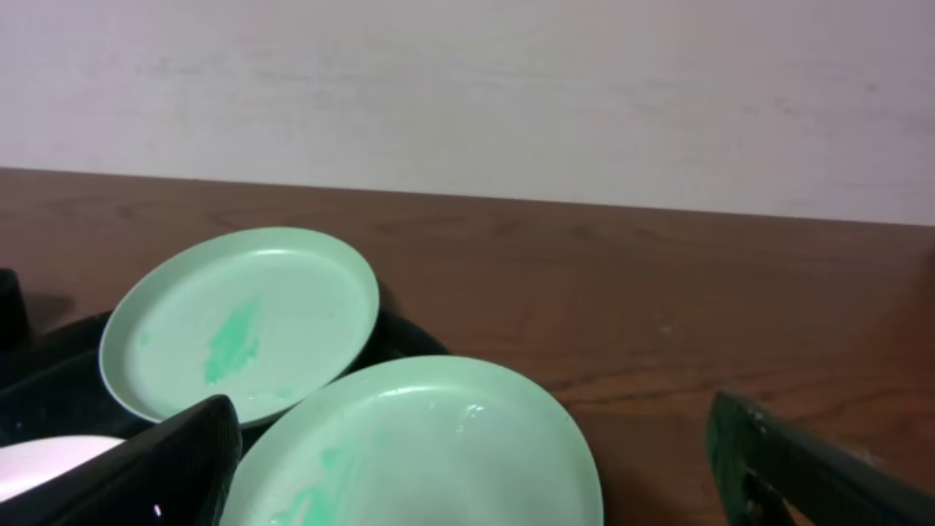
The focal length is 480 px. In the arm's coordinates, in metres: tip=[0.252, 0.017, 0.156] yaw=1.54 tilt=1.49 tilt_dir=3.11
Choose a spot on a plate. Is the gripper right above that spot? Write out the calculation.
Plate: pixel (433, 440)
Going straight down, the gripper lands: below the image
Gap right in the image ≈ -0.017 m
Gap up in the image ≈ 0.122 m
Image right, in the arm's axes = (cos(yaw), sin(yaw)) = (cos(1.54), sin(1.54)) = (0.031, 1.000)
Image up, in the arm's axes = (-sin(yaw), cos(yaw)) = (-1.000, 0.031)
Move = gap right × image right + gap up × image up = -0.017 × (0.031, 1.000) + 0.122 × (-1.000, 0.031) = (-0.123, -0.013) m
Goal = tip + move = (0.252, 0.017) + (-0.123, -0.013) = (0.129, 0.004) m
Length of the move = √((-0.123)² + (-0.013)²) = 0.124 m
Lined up (within 0.02 m)? 0.124 ≥ 0.02, so no
